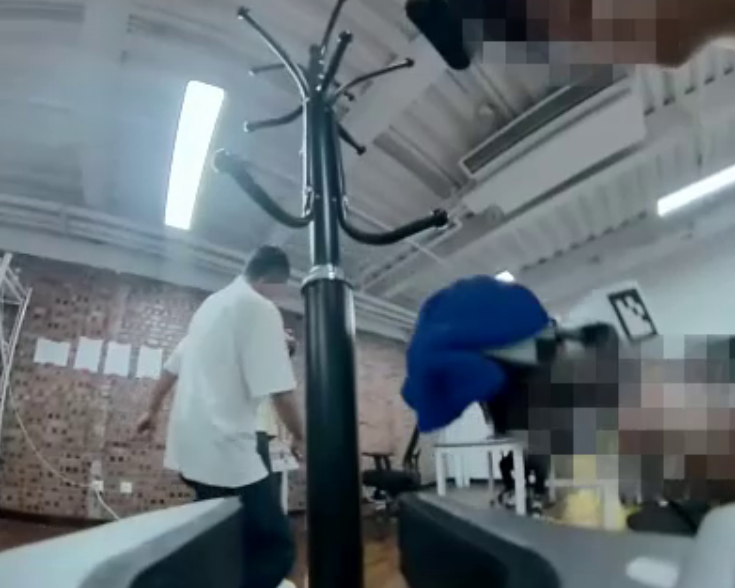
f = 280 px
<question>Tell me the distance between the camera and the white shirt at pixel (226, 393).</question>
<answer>The white shirt at pixel (226, 393) sits about 0.68 m away.</answer>
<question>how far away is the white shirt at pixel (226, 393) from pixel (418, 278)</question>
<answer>Straight line: 2.88 m.</answer>
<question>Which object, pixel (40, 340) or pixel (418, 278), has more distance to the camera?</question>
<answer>It would be pixel (418, 278).</answer>
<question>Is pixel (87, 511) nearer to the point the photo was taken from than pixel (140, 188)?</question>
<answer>yes</answer>
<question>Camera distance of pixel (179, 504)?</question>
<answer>Its depth is about 1.51 m.</answer>
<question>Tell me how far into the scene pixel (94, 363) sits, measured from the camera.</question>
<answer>Estimated at 1.58 m.</answer>
